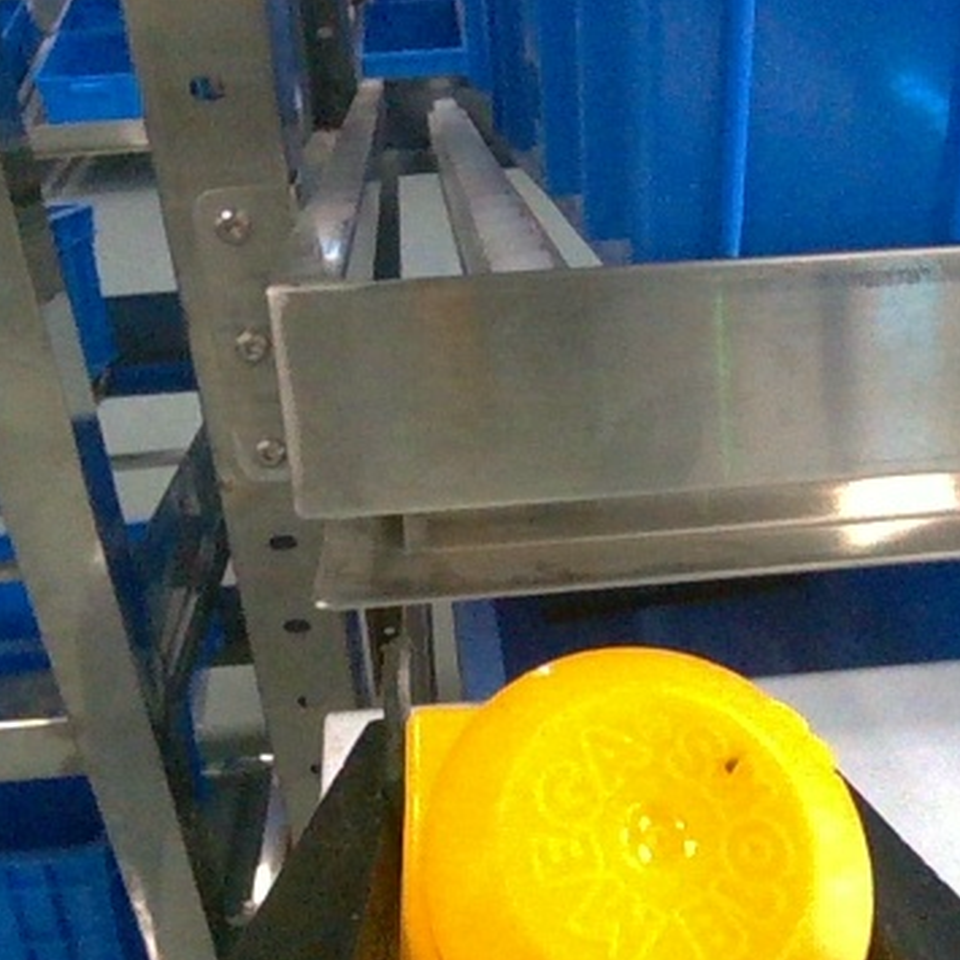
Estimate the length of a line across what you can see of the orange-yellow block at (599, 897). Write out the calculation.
Physical size ~ 3.1 cm
Edge pixels: (404, 897), (872, 897)
Size in the image = 872 - 404 = 468 px
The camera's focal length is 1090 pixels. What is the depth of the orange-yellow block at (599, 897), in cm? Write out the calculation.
Distance from the camera = focal length * physical size / size in the image = 1090 * 3.1 / 468 = 7.2 cm
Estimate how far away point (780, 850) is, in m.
0.067
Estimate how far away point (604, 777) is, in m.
0.070
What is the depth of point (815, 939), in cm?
6.5
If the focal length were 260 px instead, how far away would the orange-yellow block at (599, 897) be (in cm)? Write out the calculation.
Distance from the camera = focal length * physical size / size in the image = 260 * 3.1 / 468 = 1.7 cm
